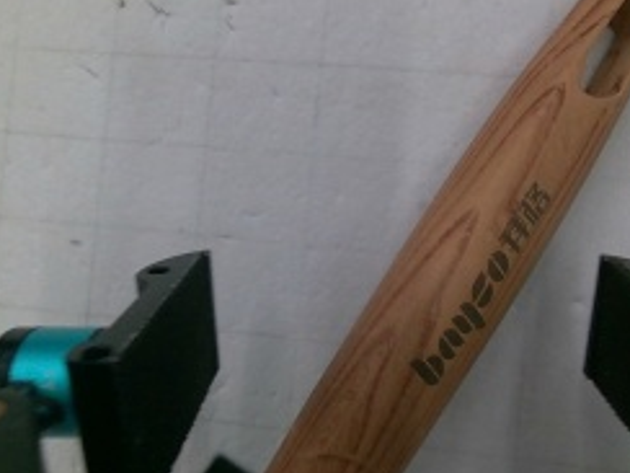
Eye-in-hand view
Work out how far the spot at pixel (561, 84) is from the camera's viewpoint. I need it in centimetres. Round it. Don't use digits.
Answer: Ten centimetres
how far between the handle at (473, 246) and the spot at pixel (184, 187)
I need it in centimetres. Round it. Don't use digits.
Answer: Six centimetres
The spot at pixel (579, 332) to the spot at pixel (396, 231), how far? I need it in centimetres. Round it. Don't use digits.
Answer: Four centimetres
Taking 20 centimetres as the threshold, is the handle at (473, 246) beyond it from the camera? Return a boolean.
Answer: False
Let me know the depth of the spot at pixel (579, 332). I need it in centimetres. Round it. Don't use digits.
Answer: Eleven centimetres
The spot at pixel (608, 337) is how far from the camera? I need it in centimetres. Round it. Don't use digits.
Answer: Eight centimetres
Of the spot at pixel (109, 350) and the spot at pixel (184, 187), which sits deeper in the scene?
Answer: The spot at pixel (184, 187)
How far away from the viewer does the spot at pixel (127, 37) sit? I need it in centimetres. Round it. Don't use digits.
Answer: Thirteen centimetres
